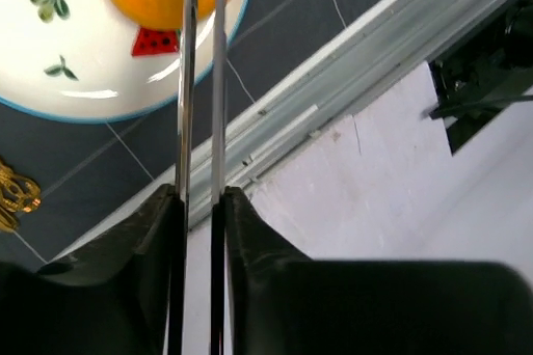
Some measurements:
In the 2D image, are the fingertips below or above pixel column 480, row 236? above
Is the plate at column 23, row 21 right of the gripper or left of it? left
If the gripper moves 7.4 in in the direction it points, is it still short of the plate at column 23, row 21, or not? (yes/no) no
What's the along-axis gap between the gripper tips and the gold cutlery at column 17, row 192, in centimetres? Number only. 6.8
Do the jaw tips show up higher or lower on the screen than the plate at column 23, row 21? lower
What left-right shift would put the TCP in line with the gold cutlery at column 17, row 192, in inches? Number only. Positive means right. -5.1
